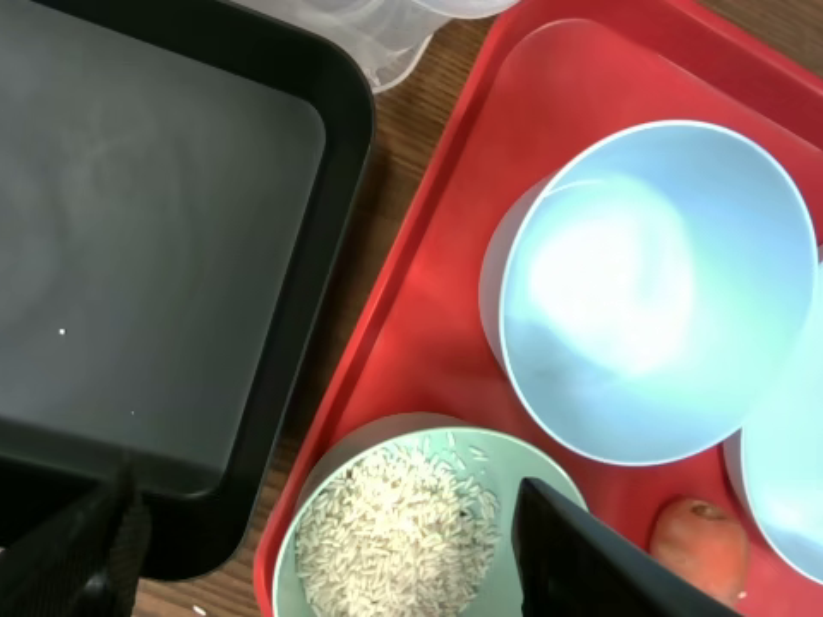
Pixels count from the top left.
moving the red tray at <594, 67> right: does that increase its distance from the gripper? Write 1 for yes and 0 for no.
1

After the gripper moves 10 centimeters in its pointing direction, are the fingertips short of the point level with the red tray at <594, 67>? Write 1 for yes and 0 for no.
1

